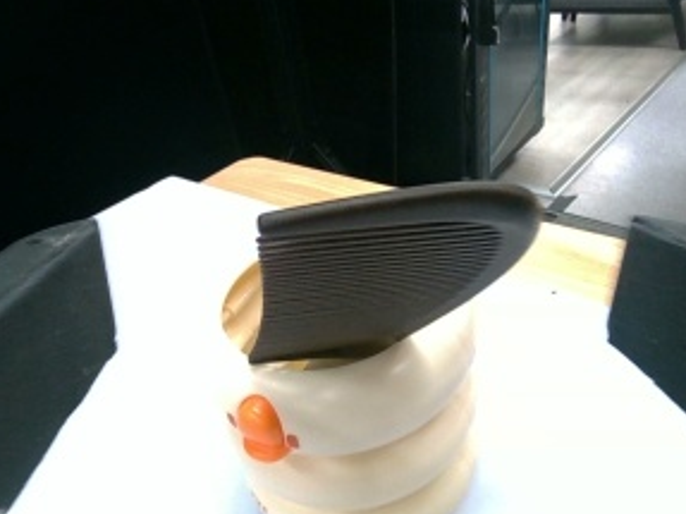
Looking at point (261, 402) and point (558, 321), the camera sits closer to point (261, 402).
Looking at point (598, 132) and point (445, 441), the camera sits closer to point (445, 441).
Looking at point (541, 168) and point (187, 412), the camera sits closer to point (187, 412).
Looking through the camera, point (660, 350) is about 88 millimeters away.
